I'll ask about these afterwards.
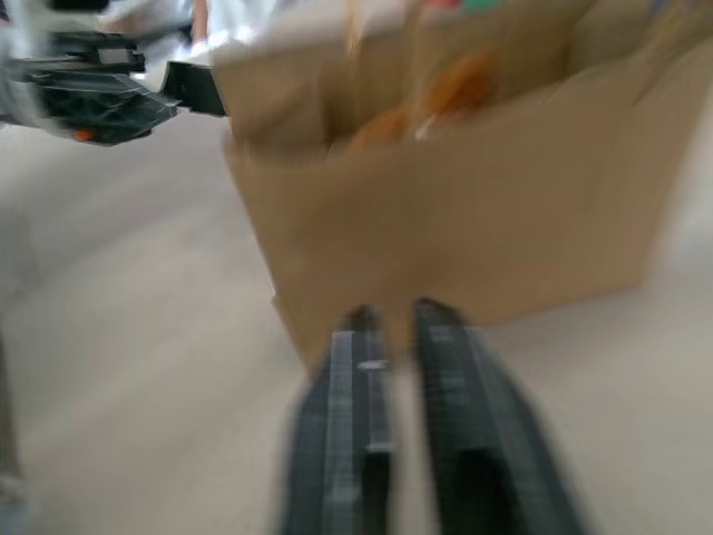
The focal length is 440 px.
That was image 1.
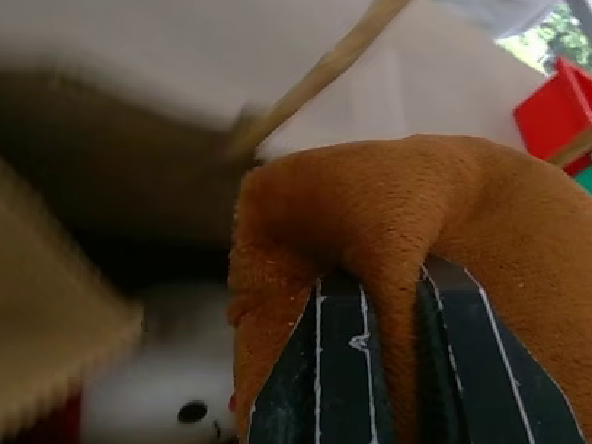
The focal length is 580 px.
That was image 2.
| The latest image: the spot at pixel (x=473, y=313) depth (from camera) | 7 cm |
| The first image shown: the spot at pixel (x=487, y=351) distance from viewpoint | 7 cm |
